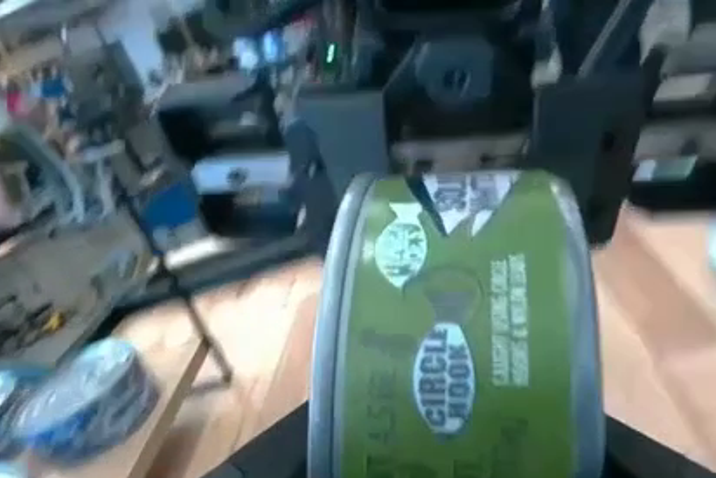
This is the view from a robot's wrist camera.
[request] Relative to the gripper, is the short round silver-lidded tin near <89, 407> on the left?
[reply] Yes.
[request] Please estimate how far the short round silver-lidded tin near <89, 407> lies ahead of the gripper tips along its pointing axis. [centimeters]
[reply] 19.9
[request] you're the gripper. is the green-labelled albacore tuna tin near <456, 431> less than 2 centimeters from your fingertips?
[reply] No.
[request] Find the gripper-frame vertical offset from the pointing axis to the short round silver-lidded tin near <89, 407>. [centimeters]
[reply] 10.9 down
